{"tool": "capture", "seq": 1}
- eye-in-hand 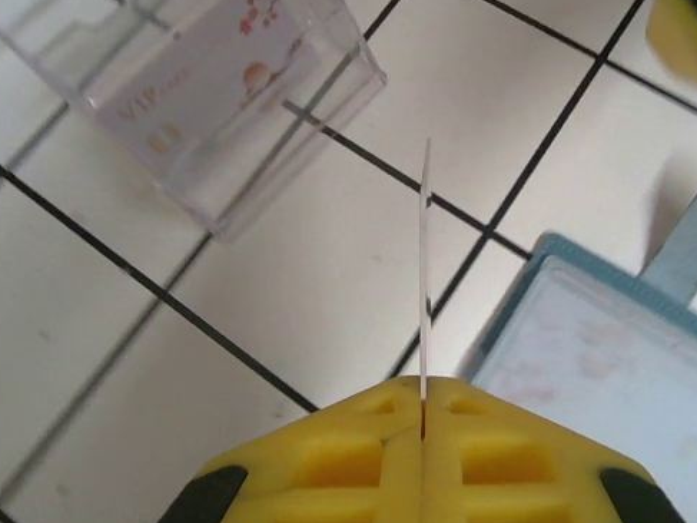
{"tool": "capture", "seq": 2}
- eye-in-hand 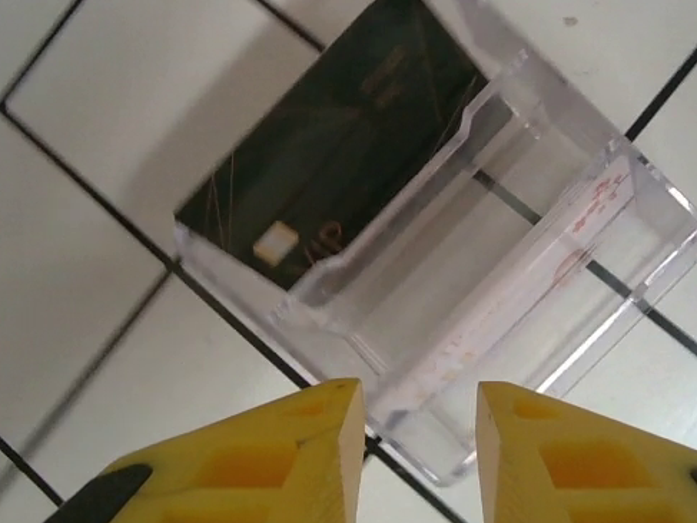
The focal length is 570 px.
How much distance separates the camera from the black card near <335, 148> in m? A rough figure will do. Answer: 0.15
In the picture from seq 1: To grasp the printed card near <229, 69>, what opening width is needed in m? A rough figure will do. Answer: 0.04
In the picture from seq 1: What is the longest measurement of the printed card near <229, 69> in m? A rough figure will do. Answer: 0.08
